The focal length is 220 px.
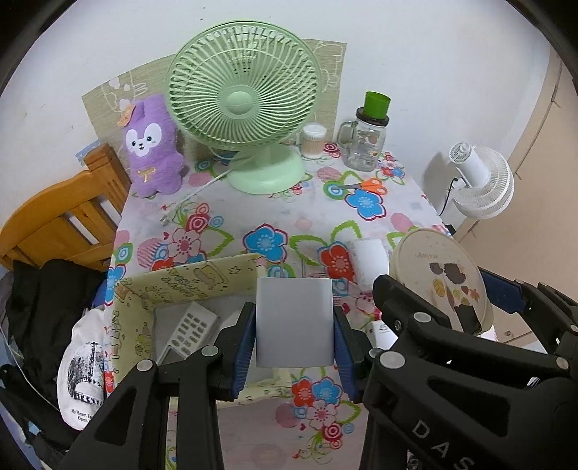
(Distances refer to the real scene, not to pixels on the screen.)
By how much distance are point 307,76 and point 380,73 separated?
341 mm

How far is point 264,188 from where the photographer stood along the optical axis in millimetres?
427

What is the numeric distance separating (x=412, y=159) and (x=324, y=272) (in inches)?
24.59

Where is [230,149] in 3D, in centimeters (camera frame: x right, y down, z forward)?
(-9.8, -16.6, 32.1)

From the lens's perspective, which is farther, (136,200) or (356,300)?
(136,200)

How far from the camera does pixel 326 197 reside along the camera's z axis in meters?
0.430

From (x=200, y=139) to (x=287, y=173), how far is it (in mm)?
199

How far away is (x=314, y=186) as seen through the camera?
445 mm

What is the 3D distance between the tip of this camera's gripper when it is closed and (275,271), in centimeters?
21.2

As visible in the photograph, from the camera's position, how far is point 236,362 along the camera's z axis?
0.236 feet

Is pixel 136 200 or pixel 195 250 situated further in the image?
pixel 136 200

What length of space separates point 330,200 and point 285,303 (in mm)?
356

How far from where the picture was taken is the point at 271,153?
0.466m

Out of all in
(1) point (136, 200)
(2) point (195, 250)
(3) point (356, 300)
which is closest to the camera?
(3) point (356, 300)

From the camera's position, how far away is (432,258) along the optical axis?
110 millimetres

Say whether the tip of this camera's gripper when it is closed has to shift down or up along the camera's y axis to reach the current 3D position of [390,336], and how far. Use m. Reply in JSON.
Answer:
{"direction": "down", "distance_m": 0.080}

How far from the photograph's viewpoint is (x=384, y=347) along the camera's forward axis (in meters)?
0.259

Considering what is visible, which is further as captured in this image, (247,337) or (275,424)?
(275,424)

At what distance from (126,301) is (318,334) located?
257 millimetres

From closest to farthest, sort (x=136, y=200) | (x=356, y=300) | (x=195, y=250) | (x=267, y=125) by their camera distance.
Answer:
(x=267, y=125) → (x=356, y=300) → (x=195, y=250) → (x=136, y=200)

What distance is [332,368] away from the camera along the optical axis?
0.880 feet

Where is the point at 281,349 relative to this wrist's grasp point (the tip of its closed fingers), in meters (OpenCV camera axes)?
(-0.004, 0.011, -0.033)

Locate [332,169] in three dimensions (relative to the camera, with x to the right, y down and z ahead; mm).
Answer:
(96, -192, 480)

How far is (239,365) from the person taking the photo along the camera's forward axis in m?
0.074

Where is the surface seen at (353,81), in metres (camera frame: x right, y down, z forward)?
(0.150, -0.413, 0.402)

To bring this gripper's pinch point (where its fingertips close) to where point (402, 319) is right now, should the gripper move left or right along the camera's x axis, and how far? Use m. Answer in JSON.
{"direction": "right", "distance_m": 0.045}

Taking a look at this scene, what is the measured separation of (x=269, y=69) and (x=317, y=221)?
0.267 meters
